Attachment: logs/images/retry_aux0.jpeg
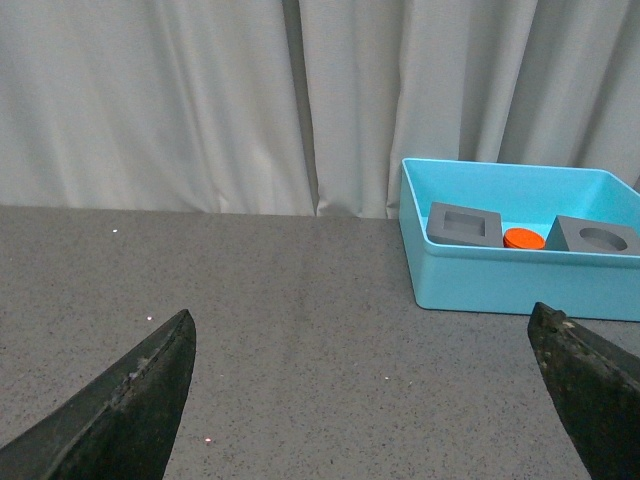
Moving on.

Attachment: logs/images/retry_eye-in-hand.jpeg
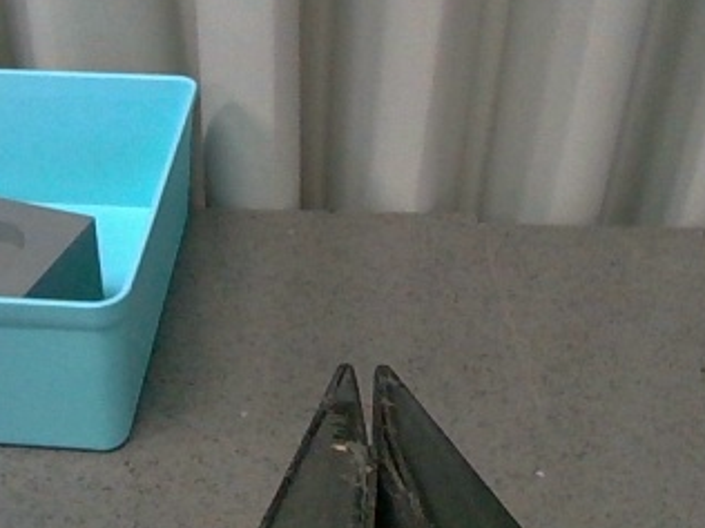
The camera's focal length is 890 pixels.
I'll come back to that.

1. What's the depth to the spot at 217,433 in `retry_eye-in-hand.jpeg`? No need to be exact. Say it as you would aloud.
four hundred fifty-three millimetres
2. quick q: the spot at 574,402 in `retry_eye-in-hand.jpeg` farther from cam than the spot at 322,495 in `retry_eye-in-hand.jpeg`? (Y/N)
Y
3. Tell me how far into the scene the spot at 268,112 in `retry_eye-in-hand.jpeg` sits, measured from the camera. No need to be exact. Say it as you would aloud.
five hundred eighty-seven millimetres
